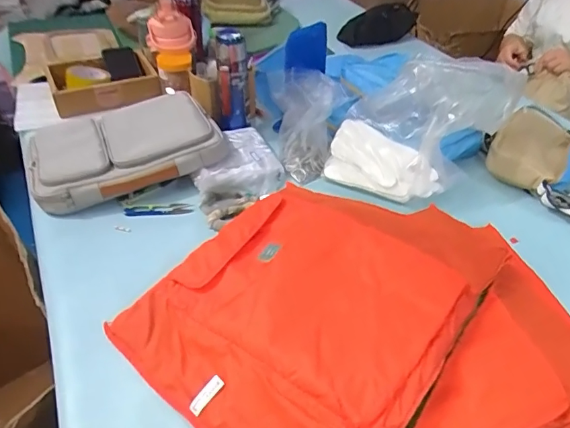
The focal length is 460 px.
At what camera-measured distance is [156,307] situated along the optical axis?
2.057 ft

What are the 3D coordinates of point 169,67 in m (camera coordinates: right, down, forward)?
(-0.240, -0.305, 0.961)

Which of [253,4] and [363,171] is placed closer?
[363,171]

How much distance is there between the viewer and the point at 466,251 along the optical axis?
65.0 centimetres

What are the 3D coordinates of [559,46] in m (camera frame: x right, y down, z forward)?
(0.773, -0.472, 1.249)

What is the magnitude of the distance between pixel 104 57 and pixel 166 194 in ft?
1.39

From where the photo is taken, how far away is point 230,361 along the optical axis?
552mm

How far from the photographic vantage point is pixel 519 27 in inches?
56.44

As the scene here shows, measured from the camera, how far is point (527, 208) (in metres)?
0.83

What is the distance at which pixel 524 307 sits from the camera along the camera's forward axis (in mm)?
602

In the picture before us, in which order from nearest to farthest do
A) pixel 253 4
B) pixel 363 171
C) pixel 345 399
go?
pixel 345 399, pixel 363 171, pixel 253 4

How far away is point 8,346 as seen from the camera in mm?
1132

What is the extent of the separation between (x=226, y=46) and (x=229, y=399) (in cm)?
61.3

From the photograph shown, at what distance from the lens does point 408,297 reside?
1.873ft

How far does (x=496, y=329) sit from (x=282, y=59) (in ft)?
2.49

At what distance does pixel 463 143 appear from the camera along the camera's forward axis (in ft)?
2.98

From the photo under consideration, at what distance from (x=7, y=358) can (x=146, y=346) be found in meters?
0.77

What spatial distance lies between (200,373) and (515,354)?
389 mm

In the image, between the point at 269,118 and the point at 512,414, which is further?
the point at 269,118

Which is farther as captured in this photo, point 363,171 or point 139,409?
point 363,171

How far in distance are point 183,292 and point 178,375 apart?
11.4 cm

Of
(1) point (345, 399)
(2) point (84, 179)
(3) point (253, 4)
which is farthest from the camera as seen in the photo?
(3) point (253, 4)

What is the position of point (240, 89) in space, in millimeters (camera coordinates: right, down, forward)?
(-87, -242, 894)
